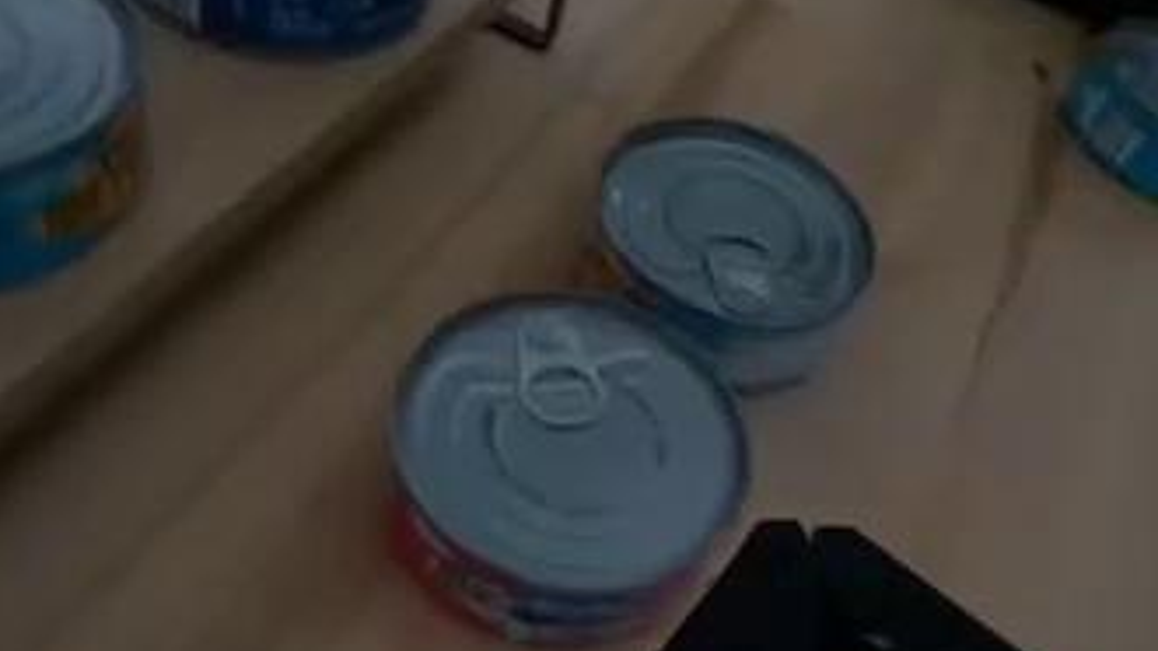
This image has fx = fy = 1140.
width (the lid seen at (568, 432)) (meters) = 0.082
